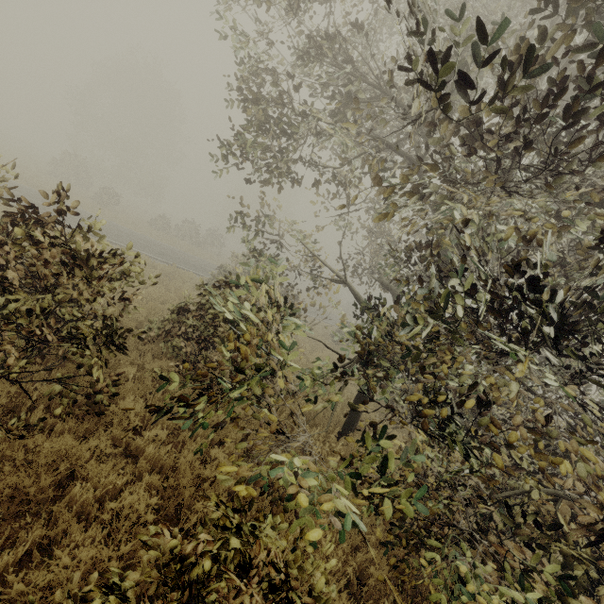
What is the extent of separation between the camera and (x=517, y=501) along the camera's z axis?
15.0 ft

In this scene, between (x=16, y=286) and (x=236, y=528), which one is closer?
(x=236, y=528)

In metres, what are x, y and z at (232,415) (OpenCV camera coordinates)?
(-0.73, 1.19, 3.17)

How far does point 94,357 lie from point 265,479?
2.96 m

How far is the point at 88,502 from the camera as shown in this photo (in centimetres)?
351

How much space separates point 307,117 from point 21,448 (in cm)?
707

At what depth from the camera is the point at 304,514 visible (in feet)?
6.61

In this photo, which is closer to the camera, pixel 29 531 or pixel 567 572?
pixel 29 531

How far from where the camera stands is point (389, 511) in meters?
2.77

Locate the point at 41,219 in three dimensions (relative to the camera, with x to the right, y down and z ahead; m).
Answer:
(-3.27, -1.04, 3.80)

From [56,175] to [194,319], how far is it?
34.9 m

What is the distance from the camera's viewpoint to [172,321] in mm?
7344

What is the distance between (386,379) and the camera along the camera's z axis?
173 inches

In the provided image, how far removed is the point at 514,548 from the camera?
337 centimetres

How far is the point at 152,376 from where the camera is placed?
6.30 meters

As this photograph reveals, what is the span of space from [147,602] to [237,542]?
0.60 metres

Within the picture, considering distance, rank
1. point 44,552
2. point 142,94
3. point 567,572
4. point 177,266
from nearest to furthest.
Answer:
point 44,552
point 567,572
point 177,266
point 142,94

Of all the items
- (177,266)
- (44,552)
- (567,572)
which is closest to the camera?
(44,552)

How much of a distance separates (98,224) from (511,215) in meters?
4.97

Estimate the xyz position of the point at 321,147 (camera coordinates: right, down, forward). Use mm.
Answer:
(505, -4026, 7879)

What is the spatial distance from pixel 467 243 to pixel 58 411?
17.8 feet

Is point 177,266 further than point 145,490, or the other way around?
point 177,266

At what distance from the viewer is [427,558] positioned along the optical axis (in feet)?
10.4
